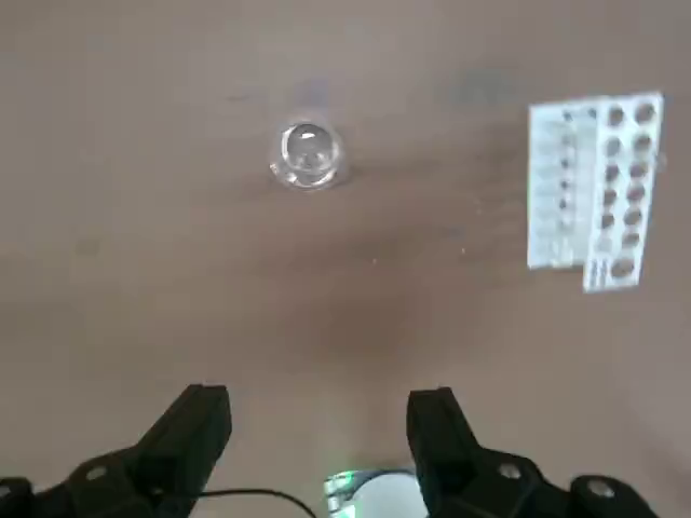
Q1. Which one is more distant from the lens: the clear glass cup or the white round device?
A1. The white round device

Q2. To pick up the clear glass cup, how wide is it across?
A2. ~92 mm

